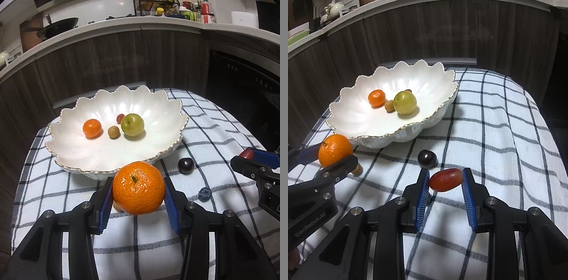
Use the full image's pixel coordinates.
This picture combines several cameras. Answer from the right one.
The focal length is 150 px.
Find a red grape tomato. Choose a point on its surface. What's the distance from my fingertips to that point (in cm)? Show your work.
Where the fingertips would meet: at (447, 173), depth ≈ 12.9 cm
Red grape tomato: at (446, 180), depth ≈ 10.8 cm
Forward = object depth - fingertip depth = 10.8 - 12.9 = -2.1 cm
Right of the fingertips ≈ -0.1 cm
Down from the fingertips ≈ -0.1 cm
Total distance = √(forward² + right² + down²) = √((-2.1)² + (-0.1)² + (-0.1)²) = 2.1 cm
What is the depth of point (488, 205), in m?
0.071
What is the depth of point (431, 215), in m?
0.166
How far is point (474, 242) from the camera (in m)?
0.135
